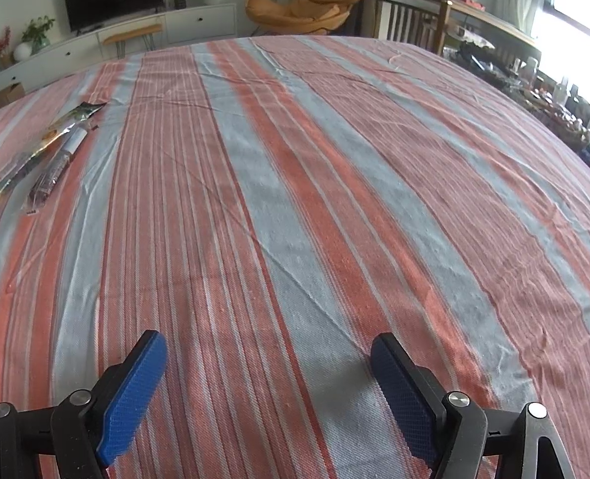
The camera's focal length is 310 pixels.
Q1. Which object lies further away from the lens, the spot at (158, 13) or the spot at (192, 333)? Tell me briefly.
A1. The spot at (158, 13) is more distant.

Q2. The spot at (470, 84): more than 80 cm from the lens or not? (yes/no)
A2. no

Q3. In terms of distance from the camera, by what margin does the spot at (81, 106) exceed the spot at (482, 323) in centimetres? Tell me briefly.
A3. Depth difference is 12.3 cm.

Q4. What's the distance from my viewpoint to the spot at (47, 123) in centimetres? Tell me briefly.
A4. Around 25.5 cm.

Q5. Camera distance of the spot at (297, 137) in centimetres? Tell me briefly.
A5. I'd say 22.4 cm.

